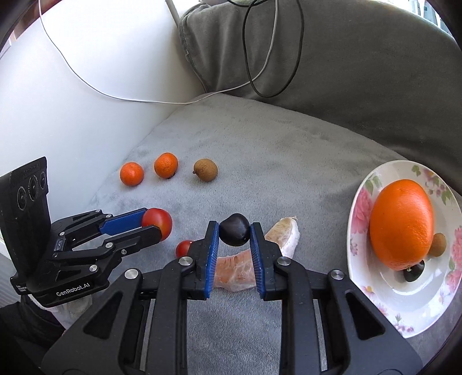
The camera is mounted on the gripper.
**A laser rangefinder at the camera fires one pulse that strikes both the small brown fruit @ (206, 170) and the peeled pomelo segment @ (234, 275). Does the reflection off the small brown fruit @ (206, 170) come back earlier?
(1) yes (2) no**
(2)

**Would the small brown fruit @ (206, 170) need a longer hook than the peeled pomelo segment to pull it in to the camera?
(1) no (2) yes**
(2)

